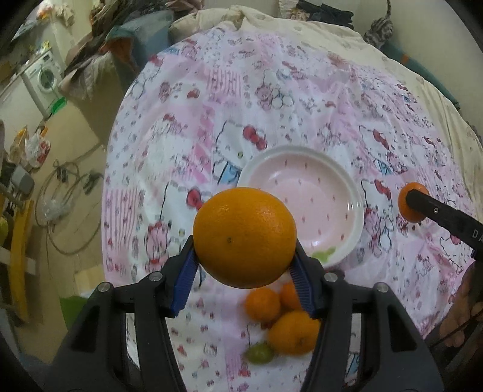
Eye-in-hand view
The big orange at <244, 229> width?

2.2 in

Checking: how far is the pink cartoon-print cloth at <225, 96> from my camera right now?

13.9 in

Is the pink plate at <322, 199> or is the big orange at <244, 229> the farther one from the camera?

the pink plate

